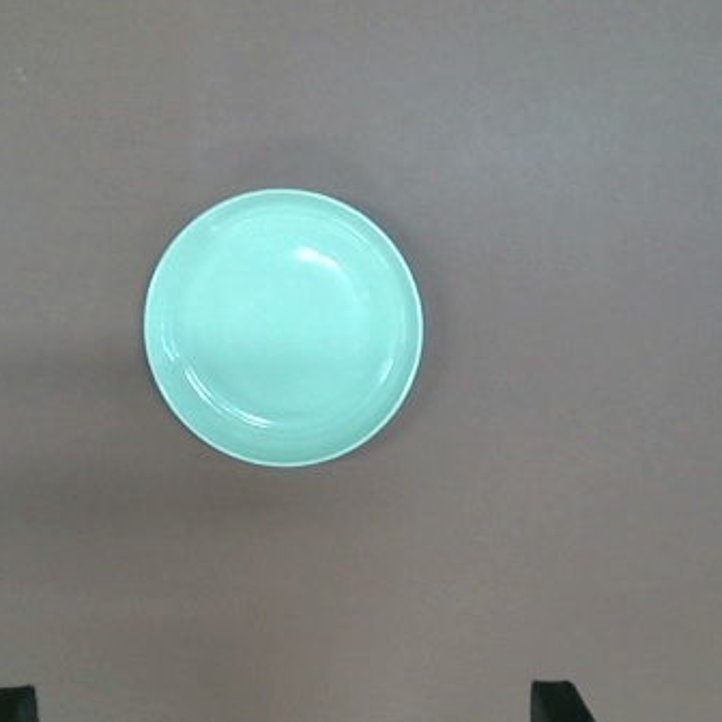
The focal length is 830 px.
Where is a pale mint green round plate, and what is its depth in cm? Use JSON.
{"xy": [280, 306], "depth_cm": 61.1}
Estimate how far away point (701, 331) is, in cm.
60.7
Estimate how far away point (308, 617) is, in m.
0.660
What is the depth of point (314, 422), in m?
0.623
